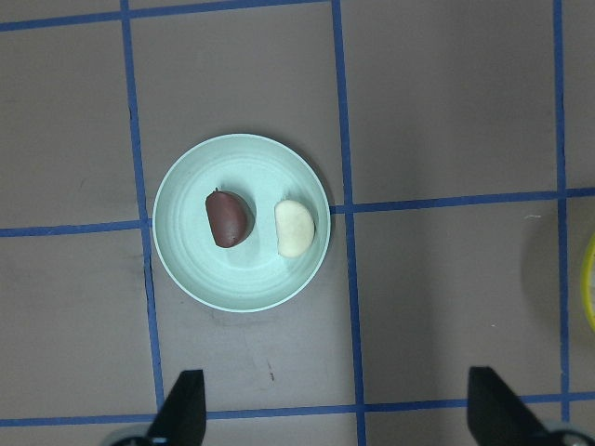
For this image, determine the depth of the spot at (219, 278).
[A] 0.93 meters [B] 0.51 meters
B
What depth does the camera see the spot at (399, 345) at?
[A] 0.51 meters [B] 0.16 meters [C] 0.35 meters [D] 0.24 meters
A
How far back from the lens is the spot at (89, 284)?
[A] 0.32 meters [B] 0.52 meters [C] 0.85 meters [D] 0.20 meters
B
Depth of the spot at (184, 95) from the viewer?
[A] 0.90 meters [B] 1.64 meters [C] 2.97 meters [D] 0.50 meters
D
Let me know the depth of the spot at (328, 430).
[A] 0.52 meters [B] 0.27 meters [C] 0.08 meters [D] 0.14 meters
A
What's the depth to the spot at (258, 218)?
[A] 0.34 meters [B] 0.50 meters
B
